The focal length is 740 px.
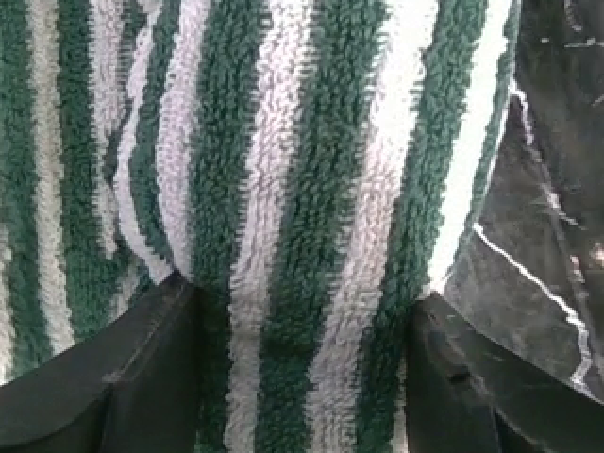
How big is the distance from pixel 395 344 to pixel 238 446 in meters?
0.036

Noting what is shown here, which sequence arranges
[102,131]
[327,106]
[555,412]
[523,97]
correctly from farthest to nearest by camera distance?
1. [523,97]
2. [102,131]
3. [327,106]
4. [555,412]

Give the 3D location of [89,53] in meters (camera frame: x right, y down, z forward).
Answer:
(-0.048, -0.039, 0.165)

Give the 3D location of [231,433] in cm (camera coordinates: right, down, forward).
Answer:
(-1.3, 3.8, 13.7)

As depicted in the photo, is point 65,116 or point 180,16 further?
point 65,116

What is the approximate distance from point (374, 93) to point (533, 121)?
0.303 ft

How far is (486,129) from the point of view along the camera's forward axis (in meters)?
0.123

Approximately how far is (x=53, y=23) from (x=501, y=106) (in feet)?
0.334

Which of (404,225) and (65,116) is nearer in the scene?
(404,225)

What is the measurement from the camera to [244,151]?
0.115 m

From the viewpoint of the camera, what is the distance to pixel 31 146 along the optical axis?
16.7cm

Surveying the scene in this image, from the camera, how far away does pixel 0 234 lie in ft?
0.536

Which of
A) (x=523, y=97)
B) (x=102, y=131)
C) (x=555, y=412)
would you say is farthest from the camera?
(x=523, y=97)

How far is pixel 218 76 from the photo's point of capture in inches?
4.43

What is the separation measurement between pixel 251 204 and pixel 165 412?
3.4 cm

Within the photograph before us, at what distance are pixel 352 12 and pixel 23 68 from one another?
9.0 cm

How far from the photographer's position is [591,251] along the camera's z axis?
0.657 ft

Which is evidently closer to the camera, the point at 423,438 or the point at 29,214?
the point at 423,438

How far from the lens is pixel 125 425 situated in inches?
3.30

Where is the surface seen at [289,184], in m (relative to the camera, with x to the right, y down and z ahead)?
(-0.002, -0.007, 0.116)

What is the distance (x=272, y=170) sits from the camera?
11.5 centimetres

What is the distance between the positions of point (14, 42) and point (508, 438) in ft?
0.454

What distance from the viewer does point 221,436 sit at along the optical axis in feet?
0.452
